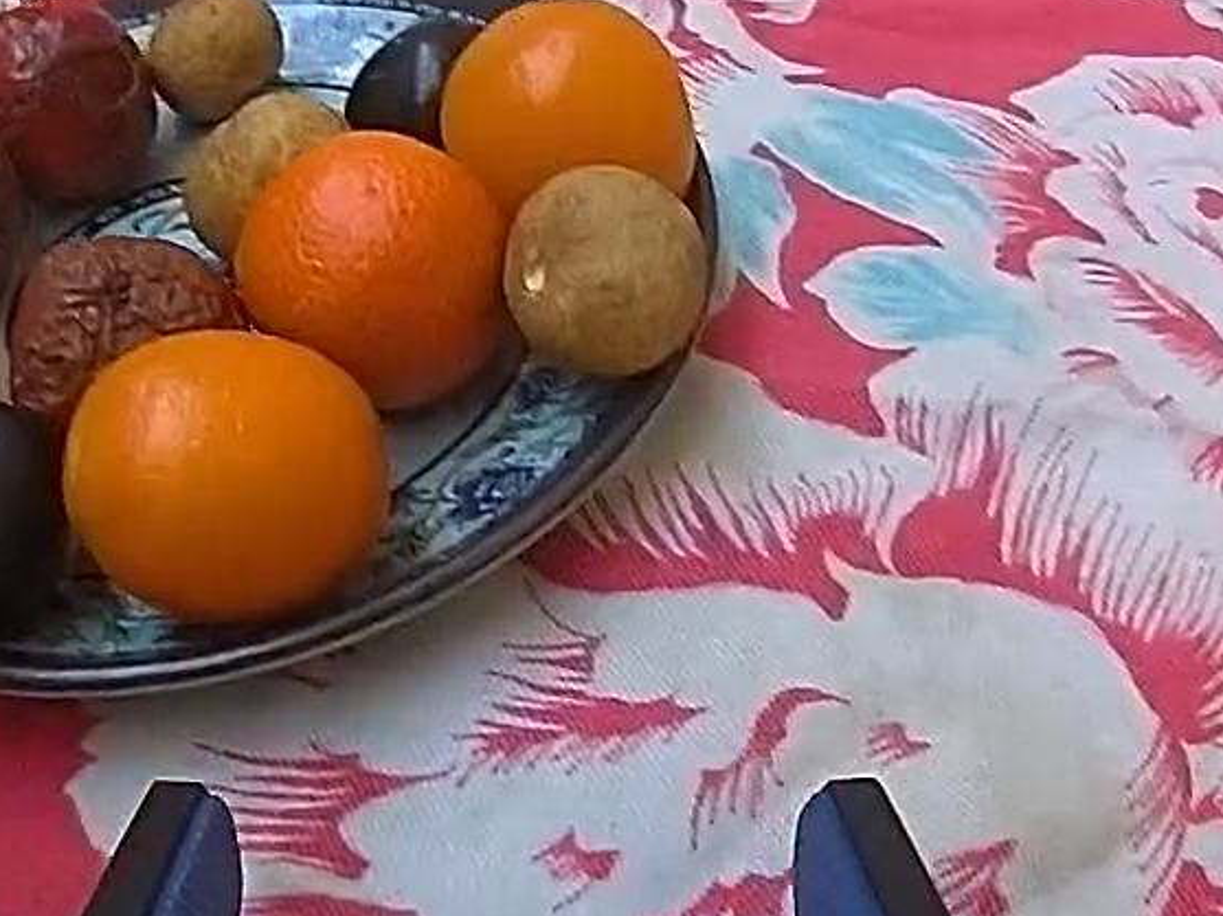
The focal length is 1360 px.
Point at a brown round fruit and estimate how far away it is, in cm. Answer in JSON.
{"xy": [611, 262], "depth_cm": 14.6}
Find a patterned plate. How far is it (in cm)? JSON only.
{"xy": [514, 449], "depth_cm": 16.4}
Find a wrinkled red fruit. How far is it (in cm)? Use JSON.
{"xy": [62, 93], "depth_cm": 18.9}
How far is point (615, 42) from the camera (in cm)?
16.4
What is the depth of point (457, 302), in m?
0.154
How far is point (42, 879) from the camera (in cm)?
13.7
